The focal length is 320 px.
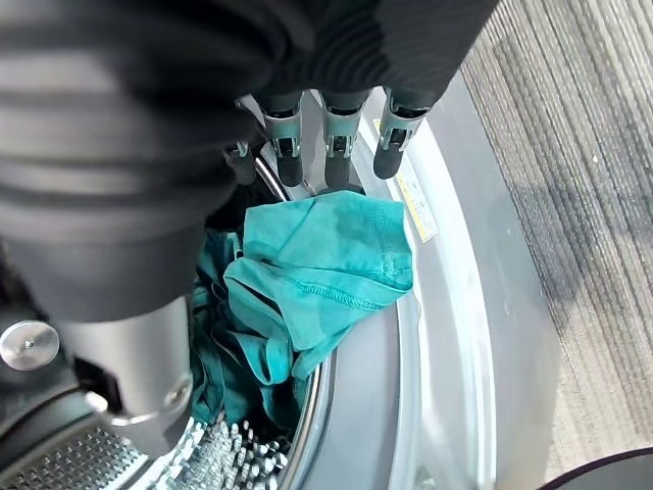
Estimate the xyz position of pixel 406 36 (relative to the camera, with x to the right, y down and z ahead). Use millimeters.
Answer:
(18, -43, 62)

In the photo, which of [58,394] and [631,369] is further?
[631,369]

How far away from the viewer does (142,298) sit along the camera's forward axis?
62 mm

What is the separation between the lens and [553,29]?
0.334m

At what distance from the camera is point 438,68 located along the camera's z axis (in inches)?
3.02

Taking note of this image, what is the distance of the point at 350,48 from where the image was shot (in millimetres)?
64

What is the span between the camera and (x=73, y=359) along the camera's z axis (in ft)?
0.238

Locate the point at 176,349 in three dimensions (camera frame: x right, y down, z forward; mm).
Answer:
(-32, 21, 77)

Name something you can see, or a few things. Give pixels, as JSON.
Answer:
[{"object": "drum", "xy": [205, 449]}, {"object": "teal garment", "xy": [317, 265]}]

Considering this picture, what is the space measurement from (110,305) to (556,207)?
0.486 metres

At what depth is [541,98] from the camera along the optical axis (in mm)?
366

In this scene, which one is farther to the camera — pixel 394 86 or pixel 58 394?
pixel 58 394

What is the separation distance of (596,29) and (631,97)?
76mm

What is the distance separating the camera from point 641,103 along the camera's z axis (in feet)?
1.031

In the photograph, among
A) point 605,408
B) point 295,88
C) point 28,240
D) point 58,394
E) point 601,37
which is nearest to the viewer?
point 28,240

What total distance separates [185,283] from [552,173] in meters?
0.464

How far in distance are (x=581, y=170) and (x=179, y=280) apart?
46.6cm

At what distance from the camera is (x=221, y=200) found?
0.061 meters
